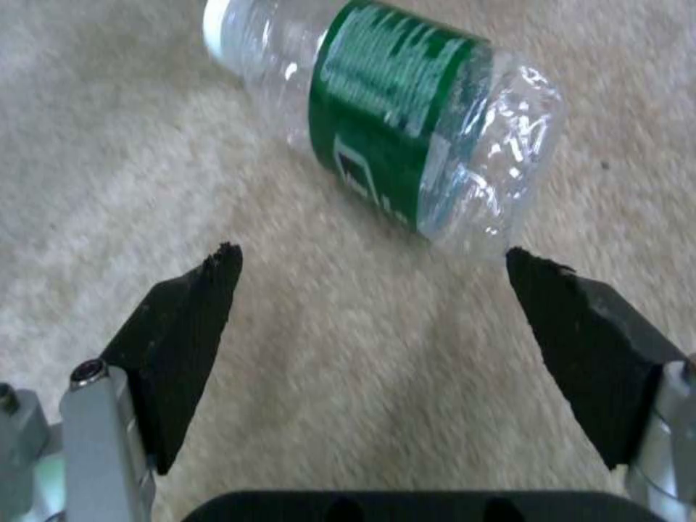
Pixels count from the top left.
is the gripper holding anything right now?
no, its fingers are open and there's nothing between them.
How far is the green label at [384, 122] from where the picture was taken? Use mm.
About 131 millimeters
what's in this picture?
a clear plastic bottle with a green label and a white cap is lying on beige carpet in front of an open gripper with black fingers.
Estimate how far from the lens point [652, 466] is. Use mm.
About 73 millimeters
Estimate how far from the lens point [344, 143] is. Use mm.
About 145 millimeters
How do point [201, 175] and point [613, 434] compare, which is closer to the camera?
Point [613, 434]
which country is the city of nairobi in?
kenya
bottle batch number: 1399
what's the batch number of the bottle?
the bottle's batch number is 1399.
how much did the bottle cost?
can't tell from the photo
